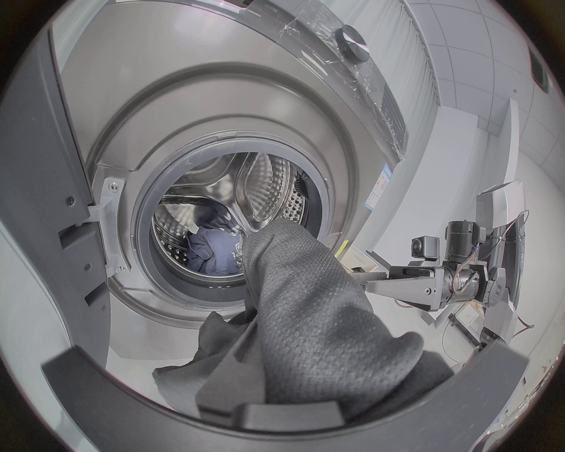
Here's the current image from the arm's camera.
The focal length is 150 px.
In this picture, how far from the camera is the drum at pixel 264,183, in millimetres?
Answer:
533
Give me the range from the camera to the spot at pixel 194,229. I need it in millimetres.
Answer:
387
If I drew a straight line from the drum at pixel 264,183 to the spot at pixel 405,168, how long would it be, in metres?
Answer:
1.950
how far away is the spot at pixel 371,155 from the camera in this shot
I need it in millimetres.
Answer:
245
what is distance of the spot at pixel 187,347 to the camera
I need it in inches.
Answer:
11.5
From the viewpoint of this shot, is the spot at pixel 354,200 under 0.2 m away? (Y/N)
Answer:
N
